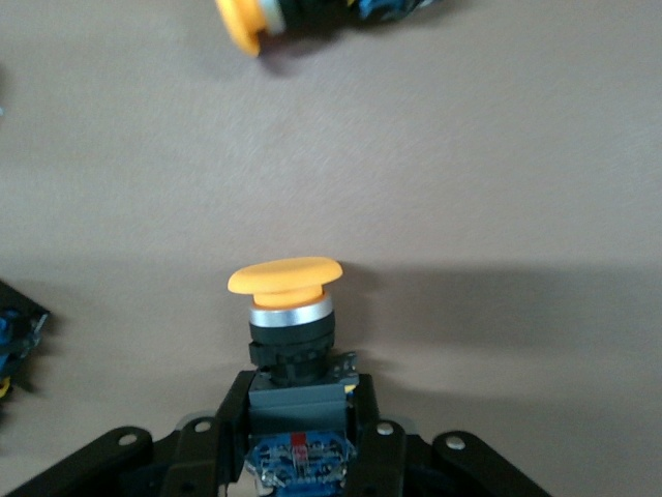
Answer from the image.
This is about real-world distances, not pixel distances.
Question: Measure the straight-line distance from the spot at (428, 252) to the spot at (546, 61).
Answer: The spot at (546, 61) lies at a distance from the spot at (428, 252) of about 8.1 cm.

Question: Quick one: depth of the spot at (129, 343)?
Answer: The camera sees the spot at (129, 343) at a depth of 17.2 cm.

Question: What depth does the camera see the spot at (362, 456) at?
Answer: The z-distance from the camera to the spot at (362, 456) is 10.1 cm.

Question: Which lies at a shorter distance from the camera: the spot at (254, 68) or the spot at (193, 465)?
Answer: In the comparison between the spot at (254, 68) and the spot at (193, 465), the closer to the camera is the spot at (193, 465).

Question: Is the spot at (546, 61) less than 20 cm out from the lens?
Answer: Yes.

Question: The spot at (193, 465) to the spot at (362, 456), how far?
Answer: The Euclidean distance from the spot at (193, 465) to the spot at (362, 456) measures 4.1 cm.

